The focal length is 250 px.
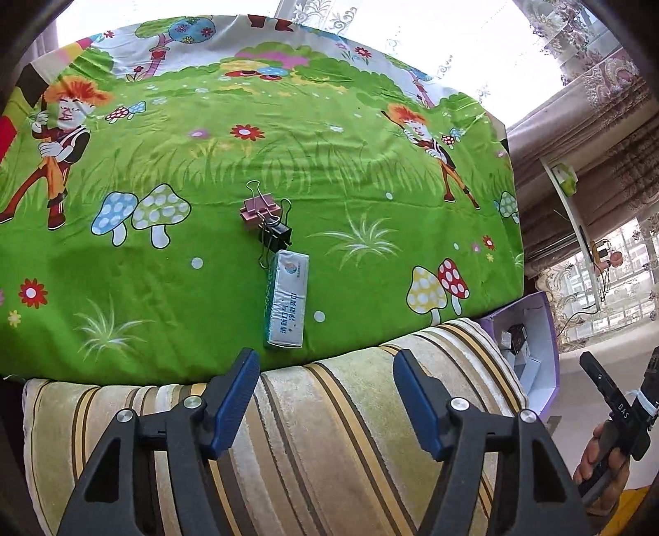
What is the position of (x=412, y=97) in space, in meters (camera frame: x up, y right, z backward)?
(0.431, 0.201, -0.442)

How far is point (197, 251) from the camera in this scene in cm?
19.1

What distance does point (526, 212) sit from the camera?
1274mm

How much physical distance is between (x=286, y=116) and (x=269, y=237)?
0.685 ft

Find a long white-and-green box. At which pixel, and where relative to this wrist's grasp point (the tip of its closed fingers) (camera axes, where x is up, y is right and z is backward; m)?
(288, 303), offset (0.022, -0.025, -0.046)

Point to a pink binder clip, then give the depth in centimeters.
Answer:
[260, 208], 20.5 centimeters

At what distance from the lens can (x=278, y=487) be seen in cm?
10.1

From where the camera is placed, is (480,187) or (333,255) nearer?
(333,255)

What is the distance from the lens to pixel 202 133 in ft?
0.748

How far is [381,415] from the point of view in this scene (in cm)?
14.3

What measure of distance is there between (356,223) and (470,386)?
7.58 inches

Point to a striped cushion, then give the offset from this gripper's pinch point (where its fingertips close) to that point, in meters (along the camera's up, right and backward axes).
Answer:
(330, 433), offset (-0.052, 0.003, 0.000)

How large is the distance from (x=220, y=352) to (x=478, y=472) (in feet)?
0.590

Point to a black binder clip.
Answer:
(278,235)

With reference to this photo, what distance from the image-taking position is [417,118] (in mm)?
425

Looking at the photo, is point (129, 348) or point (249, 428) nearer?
point (249, 428)

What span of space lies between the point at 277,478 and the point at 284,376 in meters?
0.074

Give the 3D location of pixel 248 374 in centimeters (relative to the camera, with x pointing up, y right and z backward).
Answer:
(-3.7, -3.2, -9.9)

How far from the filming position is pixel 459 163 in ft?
1.373

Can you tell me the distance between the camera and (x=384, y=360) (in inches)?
7.28

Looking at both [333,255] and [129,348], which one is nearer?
[129,348]
